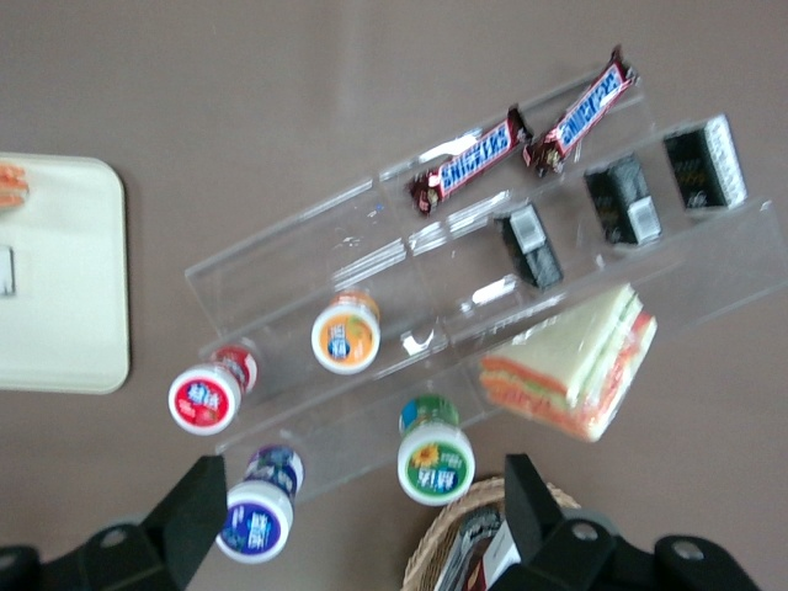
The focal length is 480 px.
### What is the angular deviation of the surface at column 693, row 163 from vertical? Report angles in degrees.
around 3 deg

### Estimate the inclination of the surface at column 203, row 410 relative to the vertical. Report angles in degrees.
around 86 deg

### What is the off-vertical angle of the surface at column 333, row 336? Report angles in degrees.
around 88 deg

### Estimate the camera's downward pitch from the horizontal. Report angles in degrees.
around 81 deg

